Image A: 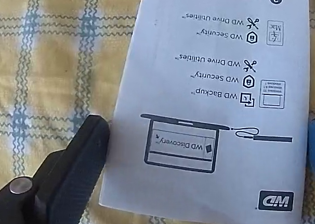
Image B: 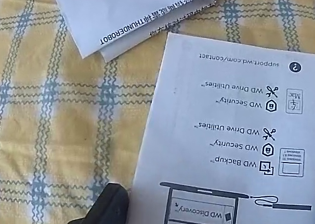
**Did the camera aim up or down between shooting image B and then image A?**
Down

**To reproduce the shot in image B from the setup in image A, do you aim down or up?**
Up

